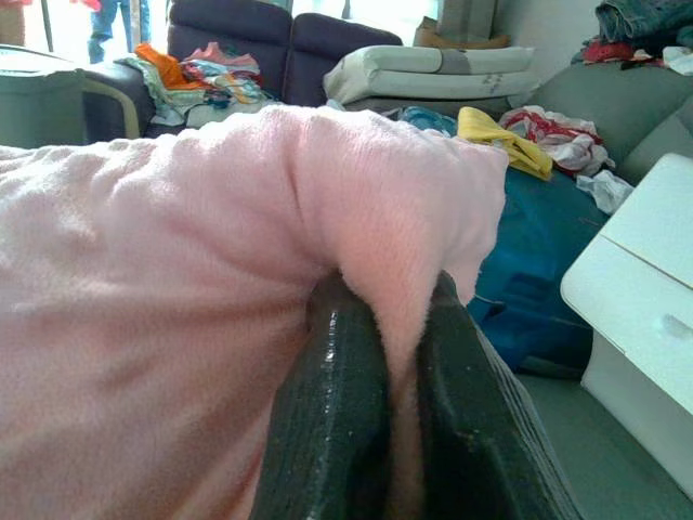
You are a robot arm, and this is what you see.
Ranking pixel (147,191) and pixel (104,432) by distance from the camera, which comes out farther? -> Pixel (147,191) is the farther one.
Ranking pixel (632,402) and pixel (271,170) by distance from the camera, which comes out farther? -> Pixel (632,402) is the farther one.
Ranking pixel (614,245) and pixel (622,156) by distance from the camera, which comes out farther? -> Pixel (622,156) is the farther one.
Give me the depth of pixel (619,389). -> Pixel (619,389) sits about 56.5 cm away.
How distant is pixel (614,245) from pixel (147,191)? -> About 55.9 cm, straight-line.
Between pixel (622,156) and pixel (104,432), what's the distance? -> 120.6 cm or so.
